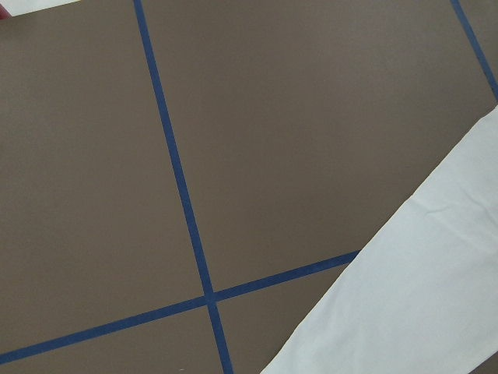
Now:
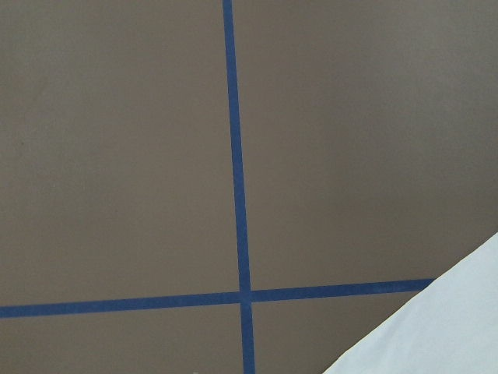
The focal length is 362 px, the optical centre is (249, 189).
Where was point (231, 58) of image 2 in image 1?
[160, 98]
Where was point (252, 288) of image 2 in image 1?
[214, 290]
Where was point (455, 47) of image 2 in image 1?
[348, 51]
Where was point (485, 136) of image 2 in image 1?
[383, 124]
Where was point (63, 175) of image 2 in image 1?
[34, 230]
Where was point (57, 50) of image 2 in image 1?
[4, 119]
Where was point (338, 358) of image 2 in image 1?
[293, 331]
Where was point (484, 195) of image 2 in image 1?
[389, 173]
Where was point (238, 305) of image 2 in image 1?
[205, 306]
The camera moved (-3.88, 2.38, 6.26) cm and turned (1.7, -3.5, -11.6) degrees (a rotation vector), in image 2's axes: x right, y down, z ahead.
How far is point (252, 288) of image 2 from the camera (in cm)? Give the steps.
In image 1: (214, 290)
Lens distortion: small
Without the rotation = (214, 290) rotated by (-1.7, 3.5, 11.6) degrees = (215, 294)
Shift in x = 215 - 252 = -37 px
Pixels from centre = 215 - 249 = -34 px
Depth = (focal length * move right - pixels from centre * move ahead) / shift = (362 * (-3.88) - (-34) * 6.26) / (-37) = (-1404.56 - (-212.84)) / (-37) = -1191.72 / (-37) = 32.2 cm
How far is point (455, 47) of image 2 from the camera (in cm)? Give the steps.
In image 1: (348, 51)
Lens distortion: small
Without the rotation = (348, 51) rotated by (-1.7, 3.5, 11.6) degrees = (396, 85)
Shift in x = 396 - 455 = -59 px
Pixels from centre = 396 - 249 = 147 px
Depth = (focal length * move right - pixels from centre * move ahead) / shift = (362 * (-3.88) - 147 * 6.26) / (-59) = (-1404.56 - 920.22) / (-59) = -2324.78 / (-59) = 39.4 cm
